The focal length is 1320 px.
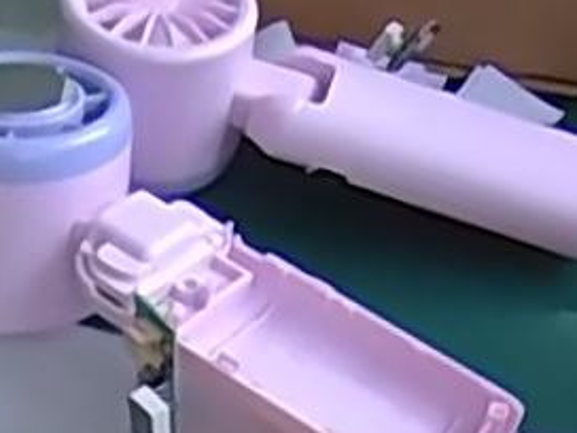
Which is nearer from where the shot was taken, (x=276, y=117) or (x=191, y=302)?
(x=191, y=302)

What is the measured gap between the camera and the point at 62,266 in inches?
12.97

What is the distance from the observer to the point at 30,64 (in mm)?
345

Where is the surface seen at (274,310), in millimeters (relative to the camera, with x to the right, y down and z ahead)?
(-3, 23, 329)

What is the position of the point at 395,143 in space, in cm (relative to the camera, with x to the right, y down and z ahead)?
(3.0, -2.0, 36.7)

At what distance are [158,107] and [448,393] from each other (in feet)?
0.370

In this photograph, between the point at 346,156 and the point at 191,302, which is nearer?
the point at 191,302

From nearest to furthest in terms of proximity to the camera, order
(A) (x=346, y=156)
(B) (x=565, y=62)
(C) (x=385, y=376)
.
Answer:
(C) (x=385, y=376), (A) (x=346, y=156), (B) (x=565, y=62)

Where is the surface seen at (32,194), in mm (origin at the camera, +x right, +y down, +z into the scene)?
(-61, -5, 320)

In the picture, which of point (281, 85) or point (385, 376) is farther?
point (281, 85)

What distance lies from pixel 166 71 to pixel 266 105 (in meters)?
0.030

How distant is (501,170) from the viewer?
366 millimetres

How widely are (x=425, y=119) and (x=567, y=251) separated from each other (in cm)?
5.5

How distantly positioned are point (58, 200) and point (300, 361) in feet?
0.229

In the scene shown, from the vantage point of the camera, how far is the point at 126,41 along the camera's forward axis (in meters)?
0.353

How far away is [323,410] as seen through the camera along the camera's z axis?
31.7 cm

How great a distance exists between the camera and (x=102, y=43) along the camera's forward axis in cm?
35.1

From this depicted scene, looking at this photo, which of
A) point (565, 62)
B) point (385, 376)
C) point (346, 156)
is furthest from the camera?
point (565, 62)

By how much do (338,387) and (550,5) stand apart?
0.153 meters

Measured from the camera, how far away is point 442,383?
0.314m

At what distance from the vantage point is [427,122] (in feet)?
1.230

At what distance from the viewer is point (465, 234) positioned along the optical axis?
1.212 feet

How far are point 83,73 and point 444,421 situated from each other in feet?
0.422
